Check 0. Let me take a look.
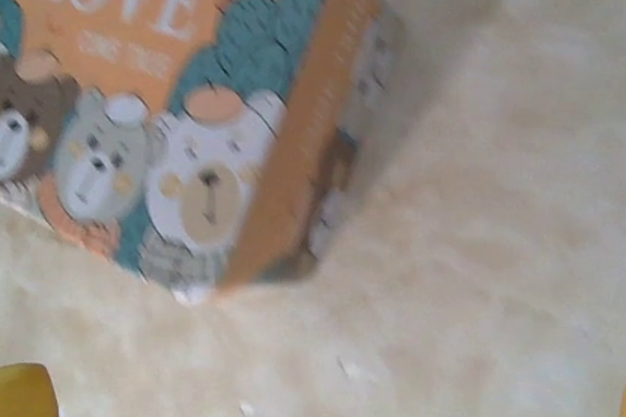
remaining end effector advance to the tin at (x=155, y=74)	13 cm
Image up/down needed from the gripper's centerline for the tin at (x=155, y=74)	Up
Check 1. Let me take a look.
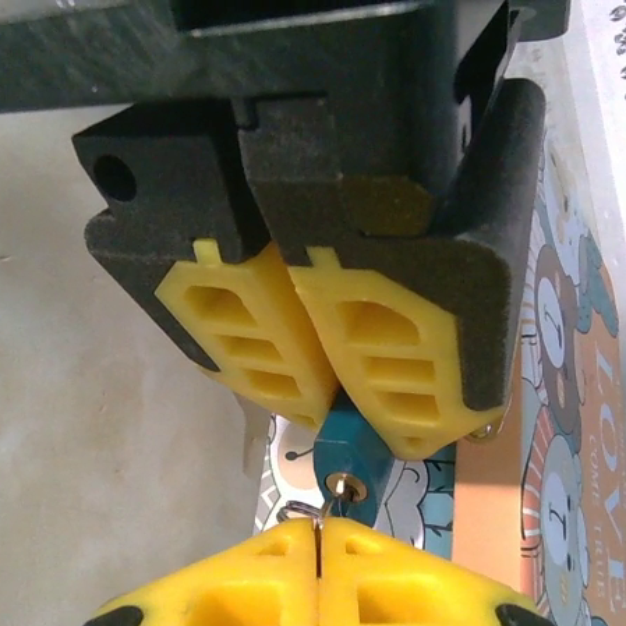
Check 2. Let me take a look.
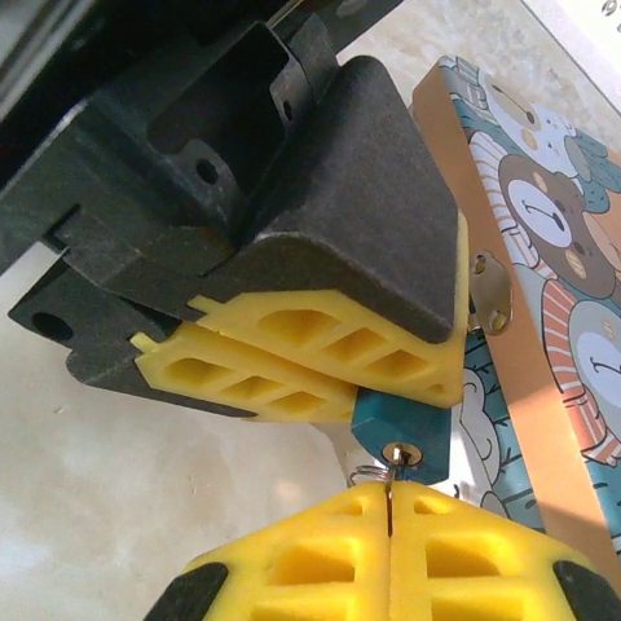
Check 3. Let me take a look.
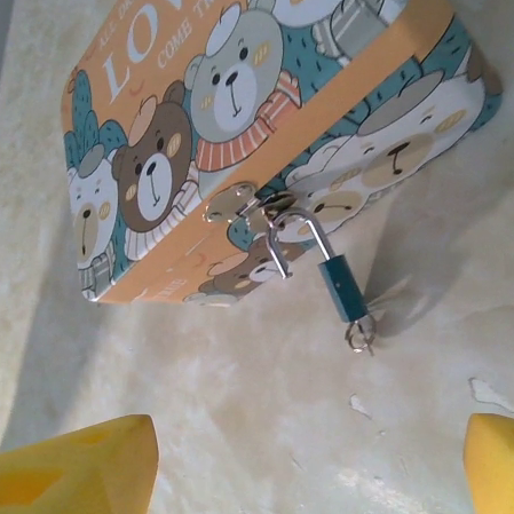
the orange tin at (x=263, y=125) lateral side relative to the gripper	Left
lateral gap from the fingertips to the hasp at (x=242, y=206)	Left: 2 cm
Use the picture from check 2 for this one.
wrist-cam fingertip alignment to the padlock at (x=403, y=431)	Right: 0 cm, then up: 1 cm
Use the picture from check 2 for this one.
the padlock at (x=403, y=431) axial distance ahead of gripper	1 cm
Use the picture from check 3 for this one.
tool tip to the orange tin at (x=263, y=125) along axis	7 cm
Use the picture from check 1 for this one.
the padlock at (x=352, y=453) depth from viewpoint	9 cm
